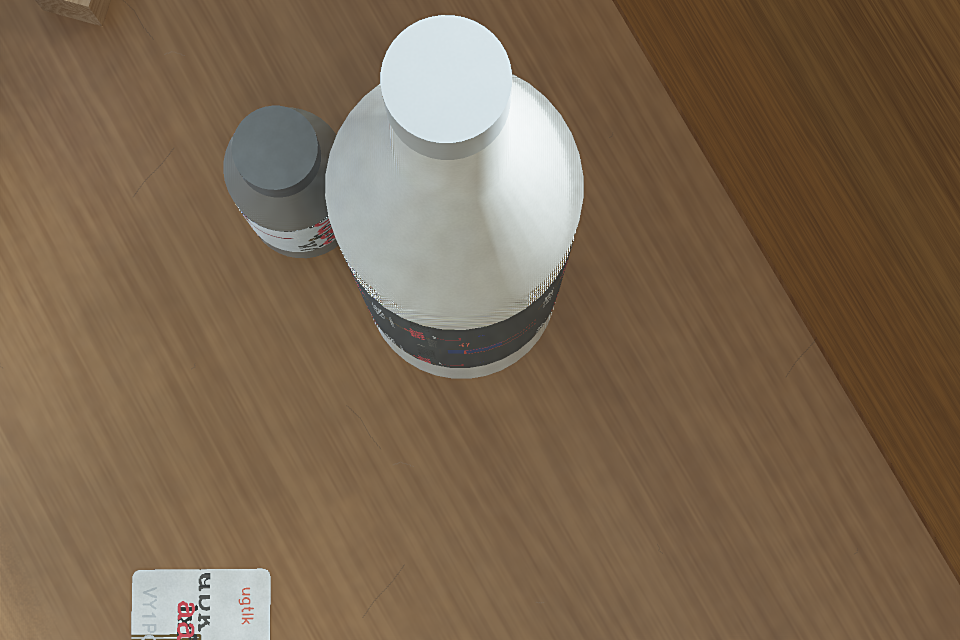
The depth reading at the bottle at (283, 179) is 59.7 cm.
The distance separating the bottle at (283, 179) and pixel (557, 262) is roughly 13.5 cm.
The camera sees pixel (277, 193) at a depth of 60.3 cm.
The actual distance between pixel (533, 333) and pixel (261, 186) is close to 11.4 cm.
